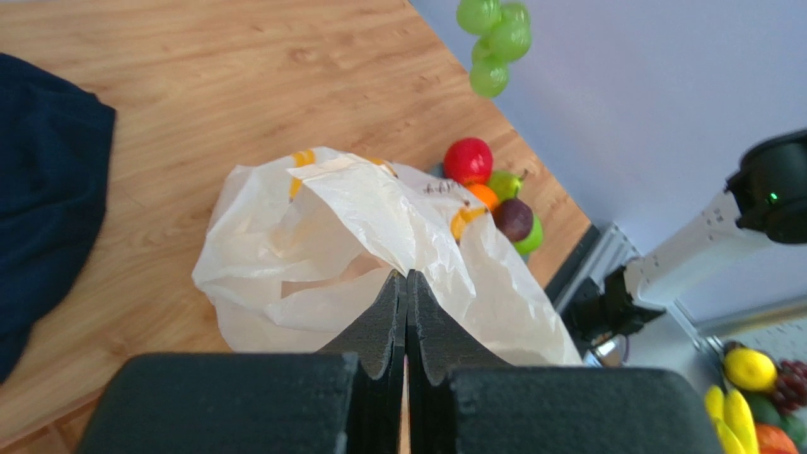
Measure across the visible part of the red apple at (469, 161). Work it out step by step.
Actual span ≈ 7.5 cm
Edges: (444, 161), (492, 161)
Apparent span = 492 - 444 = 48 px
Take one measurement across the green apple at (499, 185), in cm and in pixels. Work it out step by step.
Actual span ≈ 5.2 cm
Edges: (487, 185), (521, 186)
Apparent span = √((521 - 487)² + (186 - 185)²) = 34 px
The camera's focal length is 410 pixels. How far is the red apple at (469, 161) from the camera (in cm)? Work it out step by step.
Distance from the camera = focal length × actual span / apparent span = 410 × 7.5 / 48 = 64.1 cm
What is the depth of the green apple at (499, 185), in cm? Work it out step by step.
Distance from the camera = focal length × actual span / apparent span = 410 × 5.2 / 34 = 62.7 cm
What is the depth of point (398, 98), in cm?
73.1
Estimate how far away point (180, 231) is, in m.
0.447
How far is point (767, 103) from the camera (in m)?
0.654
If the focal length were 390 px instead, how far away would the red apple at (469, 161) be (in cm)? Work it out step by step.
Distance from the camera = focal length × actual span / apparent span = 390 × 7.5 / 48 = 60.9 cm
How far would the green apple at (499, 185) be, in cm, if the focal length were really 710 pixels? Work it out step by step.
Distance from the camera = focal length × actual span / apparent span = 710 × 5.2 / 34 = 108.6 cm
